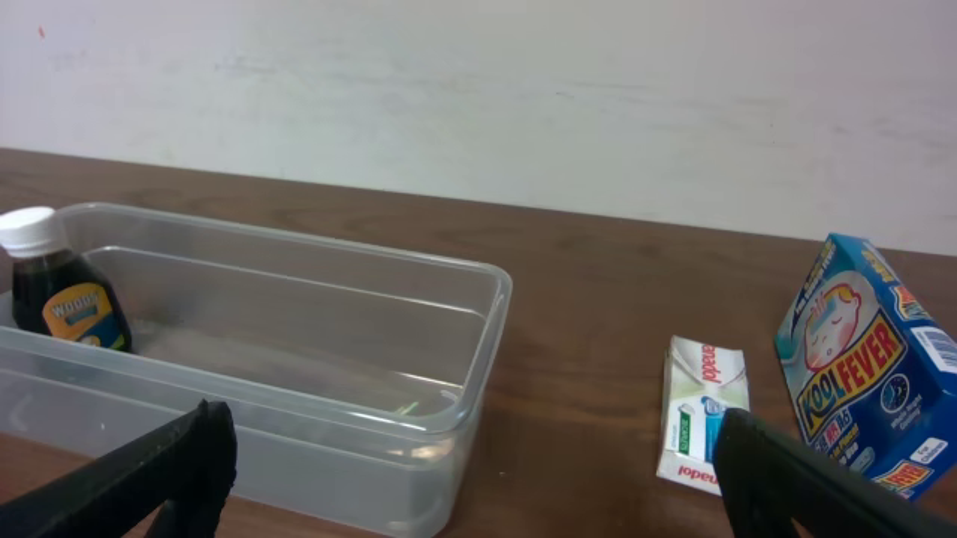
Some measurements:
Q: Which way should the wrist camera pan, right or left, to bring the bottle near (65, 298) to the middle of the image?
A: left
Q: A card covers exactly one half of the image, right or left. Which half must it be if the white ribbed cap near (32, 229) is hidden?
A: left
